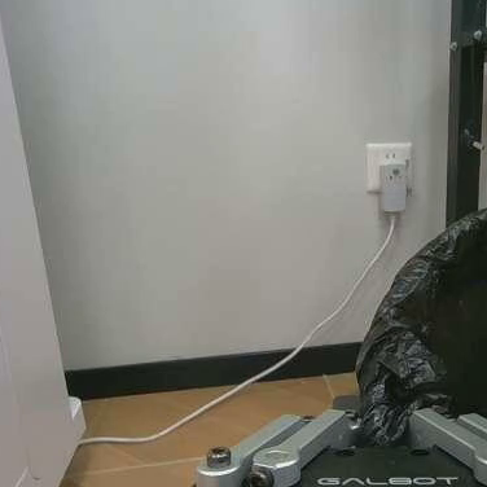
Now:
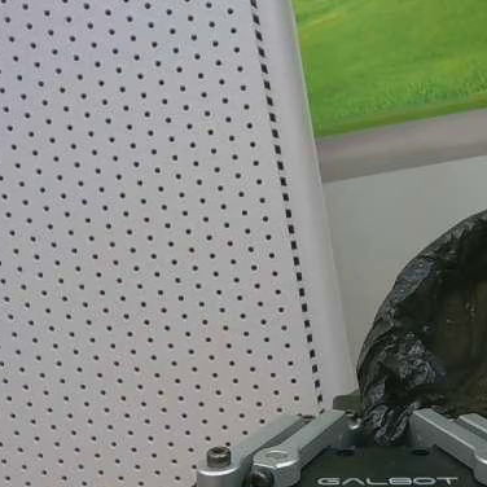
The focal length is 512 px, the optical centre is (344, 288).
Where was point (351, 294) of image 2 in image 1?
[89, 128]
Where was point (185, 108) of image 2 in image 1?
out of view
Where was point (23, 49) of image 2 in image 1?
out of view
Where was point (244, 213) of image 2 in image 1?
out of view
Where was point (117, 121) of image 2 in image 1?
out of view
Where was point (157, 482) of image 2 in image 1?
out of view
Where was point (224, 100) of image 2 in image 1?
out of view
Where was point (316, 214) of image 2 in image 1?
out of view
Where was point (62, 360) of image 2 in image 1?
out of view
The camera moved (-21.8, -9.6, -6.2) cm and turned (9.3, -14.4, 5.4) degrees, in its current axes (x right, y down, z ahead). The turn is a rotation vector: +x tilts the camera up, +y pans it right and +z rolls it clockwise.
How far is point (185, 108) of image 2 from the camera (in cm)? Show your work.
Same point in image 1: out of view, so can't triangulate
Depth by eye ~ 43.0 cm
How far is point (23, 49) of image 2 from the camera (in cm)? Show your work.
Same point in image 1: out of view, so can't triangulate
Depth by eye ~ 42.3 cm
